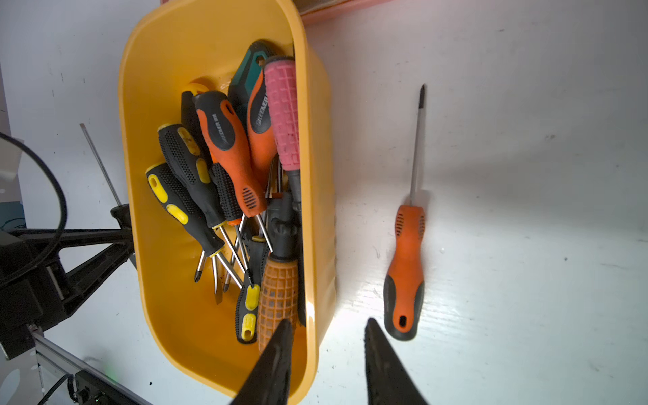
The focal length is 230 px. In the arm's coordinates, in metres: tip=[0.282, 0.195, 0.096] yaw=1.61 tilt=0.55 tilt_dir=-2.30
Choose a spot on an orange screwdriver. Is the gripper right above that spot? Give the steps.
Orange screwdriver: at (403, 280)
Going straight down, the gripper lands at: (371, 261)
Offset right in the image ≈ 0.025 m
Offset up in the image ≈ -0.001 m
Image right, in the arm's axes = (cos(yaw), sin(yaw)) = (cos(1.61), sin(1.61)) = (-0.039, 0.999)
Image up, in the arm's axes = (-sin(yaw), cos(yaw)) = (-0.999, -0.039)
Move = offset right · image right + offset up · image up = 0.025 · (-0.039, 0.999) + (-0.001) · (-0.999, -0.039) = (0.000, 0.025) m
New position = tip + move = (0.282, 0.195) + (0.000, 0.025) = (0.282, 0.220) m
Length of the move = √(0.000² + 0.025²) = 0.025 m
Lined up (within 0.02 m)? 0.025 ≥ 0.02, so no
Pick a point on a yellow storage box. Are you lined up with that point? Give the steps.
Yellow storage box: at (190, 43)
Going straight down, the gripper lands at: (371, 261)
Offset right in the image ≈ -0.137 m
Offset up in the image ≈ 0.156 m
Image right, in the arm's axes = (cos(yaw), sin(yaw)) = (cos(1.61), sin(1.61)) = (-0.039, 0.999)
Image up, in the arm's axes = (-sin(yaw), cos(yaw)) = (-0.999, -0.039)
Move = offset right · image right + offset up · image up = -0.137 · (-0.039, 0.999) + 0.156 · (-0.999, -0.039) = (-0.151, -0.143) m
New position = tip + move = (0.282, 0.195) + (-0.151, -0.143) = (0.131, 0.052) m
Length of the move = √((-0.151)² + (-0.143)²) = 0.208 m
Lined up (within 0.02 m)? 0.208 ≥ 0.02, so no
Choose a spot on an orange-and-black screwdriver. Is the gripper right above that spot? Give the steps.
Orange-and-black screwdriver: at (223, 132)
Going straight down, the gripper lands at: (371, 261)
Offset right in the image ≈ -0.088 m
Offset up in the image ≈ 0.087 m
Image right, in the arm's axes = (cos(yaw), sin(yaw)) = (cos(1.61), sin(1.61)) = (-0.039, 0.999)
Image up, in the arm's axes = (-sin(yaw), cos(yaw)) = (-0.999, -0.039)
Move = offset right · image right + offset up · image up = -0.088 · (-0.039, 0.999) + 0.087 · (-0.999, -0.039) = (-0.083, -0.091) m
New position = tip + move = (0.282, 0.195) + (-0.083, -0.091) = (0.199, 0.104) m
Length of the move = √((-0.083)² + (-0.091)²) = 0.123 m
Lined up (within 0.02 m)? 0.123 ≥ 0.02, so no
